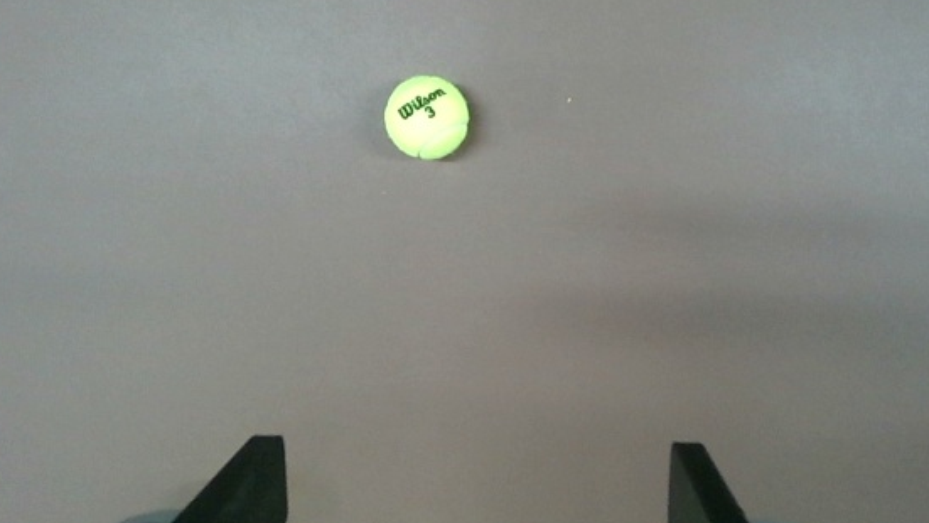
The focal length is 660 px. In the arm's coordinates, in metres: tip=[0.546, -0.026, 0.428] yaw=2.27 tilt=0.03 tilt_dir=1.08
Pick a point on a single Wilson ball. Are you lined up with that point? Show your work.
Single Wilson ball: at (429, 117)
Going straight down, the gripper lands at: (504, 247)
Error right in the picture ≈ -0.056 m
Error up in the picture ≈ 0.114 m
Picture right, in the arm's axes = (cos(yaw), sin(yaw)) = (cos(2.27), sin(2.27)) = (-0.644, 0.765)
Picture up, in the arm's axes = (-sin(yaw), cos(yaw)) = (-0.765, -0.644)
Move = error right * picture right + error up * picture up = -0.056 * (-0.644, 0.765) + 0.114 * (-0.765, -0.644) = (-0.051, -0.116) m
Goal = tip + move = (0.546, -0.026) + (-0.051, -0.116) = (0.495, -0.142) m
Distance to move = sqrt((-0.051)^2 + (-0.116)^2) = 0.127 m
Lined up (within 0.02 m)? 0.127 >= 0.02, so no
